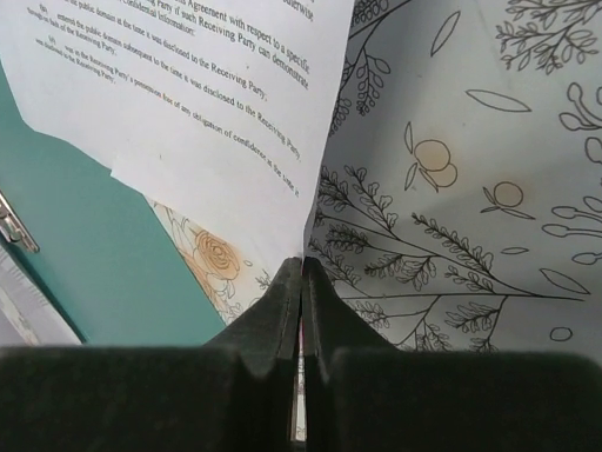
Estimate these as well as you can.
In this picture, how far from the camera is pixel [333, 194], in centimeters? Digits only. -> 14.3
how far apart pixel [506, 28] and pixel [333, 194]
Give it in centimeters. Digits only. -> 6.8
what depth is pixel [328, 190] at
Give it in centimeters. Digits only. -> 14.4
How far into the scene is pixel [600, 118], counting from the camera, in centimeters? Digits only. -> 8.8
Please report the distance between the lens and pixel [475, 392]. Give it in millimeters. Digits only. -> 32
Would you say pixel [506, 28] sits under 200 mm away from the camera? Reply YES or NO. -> YES
